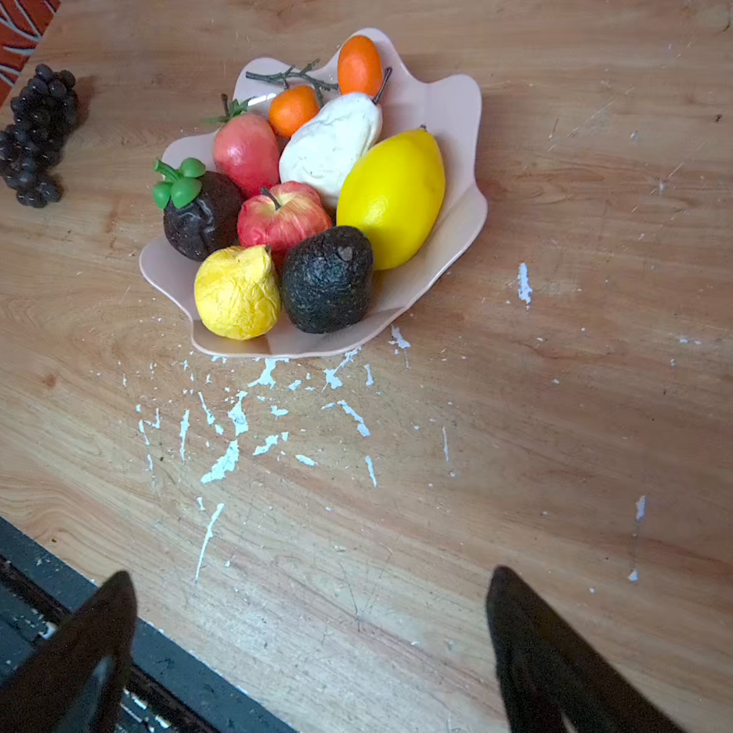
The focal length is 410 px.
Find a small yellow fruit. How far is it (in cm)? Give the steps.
Position in the image: (238, 299)
Edges: (195, 302), (277, 285)
Size in the image = sqrt((277 - 195)^2 + (302 - 285)^2) = 84 px
Real size: about 5.0 cm
Distance from the camera = focal length * real size / size in the image = 410 * 5.0 / 84 = 24.4 cm
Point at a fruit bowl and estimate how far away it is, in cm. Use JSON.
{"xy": [442, 105], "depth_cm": 28.3}
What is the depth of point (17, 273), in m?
0.467
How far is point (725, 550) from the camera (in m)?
0.207
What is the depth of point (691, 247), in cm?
25.5
